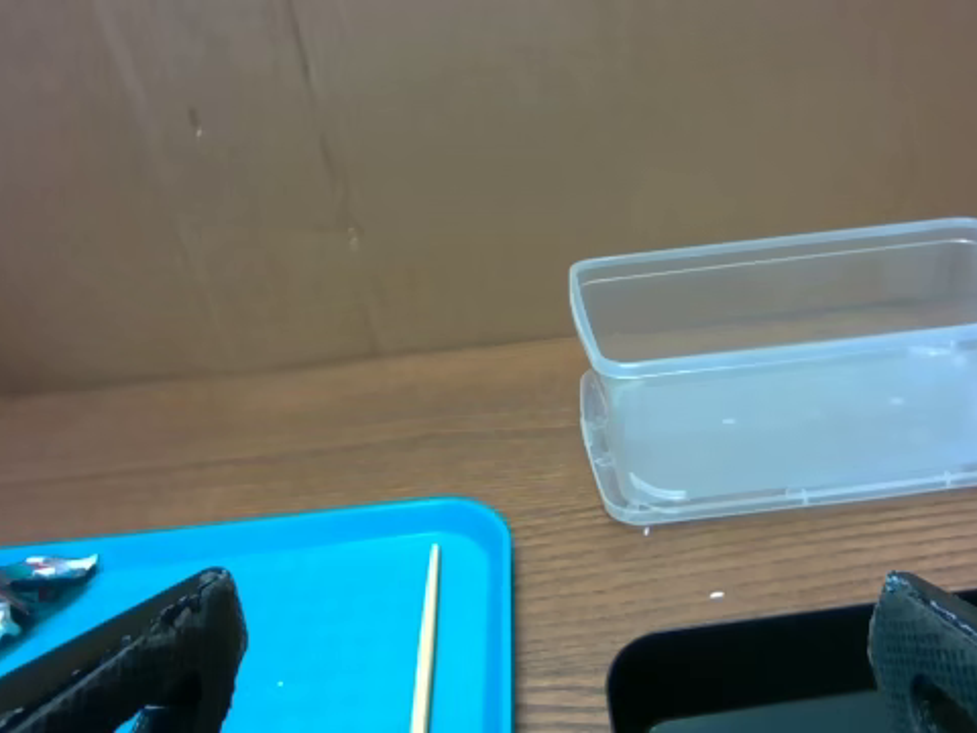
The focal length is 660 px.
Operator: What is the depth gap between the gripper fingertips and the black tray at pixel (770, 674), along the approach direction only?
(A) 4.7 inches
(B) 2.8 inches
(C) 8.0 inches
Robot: (A)
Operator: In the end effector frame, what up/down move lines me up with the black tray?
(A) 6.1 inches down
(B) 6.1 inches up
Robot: (A)
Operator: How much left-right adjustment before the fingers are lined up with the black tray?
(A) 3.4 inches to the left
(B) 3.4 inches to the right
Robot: (B)
